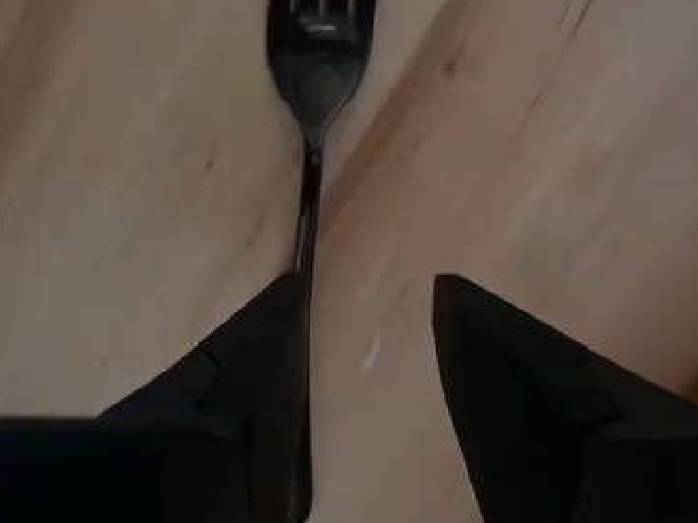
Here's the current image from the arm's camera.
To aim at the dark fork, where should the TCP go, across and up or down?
0.4 inches left and 1.8 inches up should do it.
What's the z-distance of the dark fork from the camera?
5.4 inches.
